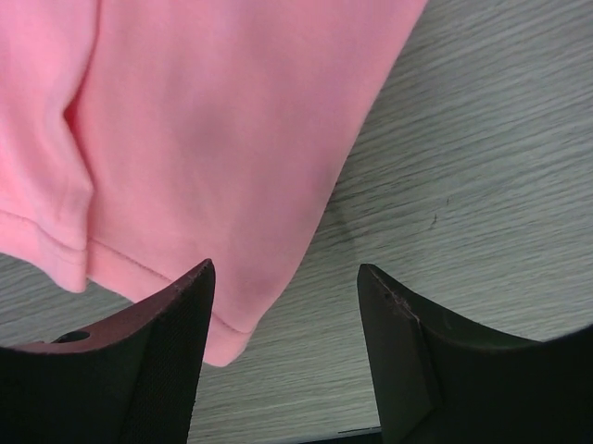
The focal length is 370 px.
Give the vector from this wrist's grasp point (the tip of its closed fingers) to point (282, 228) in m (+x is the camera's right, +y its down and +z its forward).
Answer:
(-0.003, -0.017, 0.005)

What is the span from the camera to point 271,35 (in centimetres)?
13.1

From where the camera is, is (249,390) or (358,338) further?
(249,390)

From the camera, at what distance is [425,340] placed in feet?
0.250

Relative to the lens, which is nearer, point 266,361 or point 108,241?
point 108,241

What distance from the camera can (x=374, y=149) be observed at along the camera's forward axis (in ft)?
0.468

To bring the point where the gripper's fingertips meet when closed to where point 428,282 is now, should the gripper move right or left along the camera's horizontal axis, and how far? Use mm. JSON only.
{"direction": "right", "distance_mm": 63}

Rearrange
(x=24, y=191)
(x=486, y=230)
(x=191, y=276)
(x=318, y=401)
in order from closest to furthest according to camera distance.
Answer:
(x=191, y=276) < (x=486, y=230) < (x=24, y=191) < (x=318, y=401)

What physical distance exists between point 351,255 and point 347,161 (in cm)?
4.3

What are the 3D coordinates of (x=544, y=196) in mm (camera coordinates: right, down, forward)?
(97, -11, 141)

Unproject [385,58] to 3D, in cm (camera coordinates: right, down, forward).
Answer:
(3.1, -5.9, 12.8)

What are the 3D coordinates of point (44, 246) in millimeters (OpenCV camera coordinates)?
(-127, 11, 181)

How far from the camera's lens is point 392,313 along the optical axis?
10.0 cm

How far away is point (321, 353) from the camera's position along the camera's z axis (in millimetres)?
191

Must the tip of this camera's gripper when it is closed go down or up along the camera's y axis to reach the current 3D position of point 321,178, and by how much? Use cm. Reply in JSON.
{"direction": "up", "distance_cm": 3.6}

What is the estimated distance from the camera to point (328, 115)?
138 mm

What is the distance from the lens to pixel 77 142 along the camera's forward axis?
15.9 cm

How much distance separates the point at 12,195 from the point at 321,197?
152 millimetres

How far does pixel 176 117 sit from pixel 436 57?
0.101 meters

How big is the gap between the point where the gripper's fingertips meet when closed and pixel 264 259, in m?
0.017

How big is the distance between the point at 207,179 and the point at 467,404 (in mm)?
125

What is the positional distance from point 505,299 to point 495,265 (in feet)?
0.061

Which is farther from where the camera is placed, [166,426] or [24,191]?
[24,191]

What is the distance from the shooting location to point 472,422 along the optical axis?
0.063 metres

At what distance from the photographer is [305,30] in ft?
0.421

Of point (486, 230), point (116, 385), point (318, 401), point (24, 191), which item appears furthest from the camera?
point (318, 401)

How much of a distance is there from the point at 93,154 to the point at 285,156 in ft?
0.288
